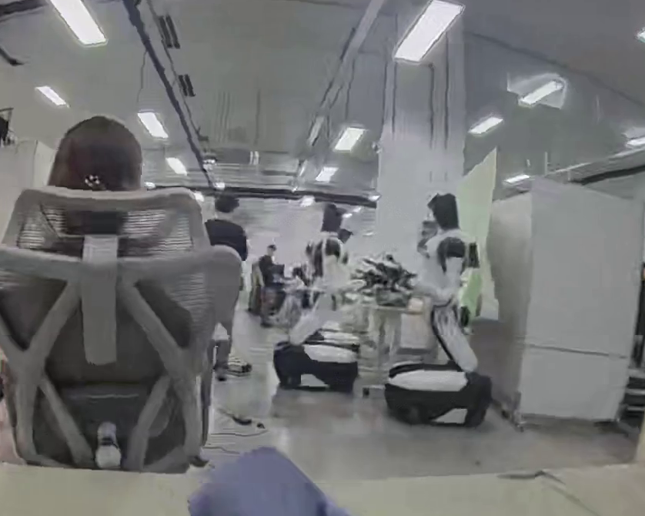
point (x=448, y=276) z distance from camera - 8.8 feet
point (x=569, y=431) z distance from camera - 8.6 feet
point (x=432, y=297) z distance from camera - 8.8 feet
point (x=124, y=143) z distance from camera - 2.6 feet
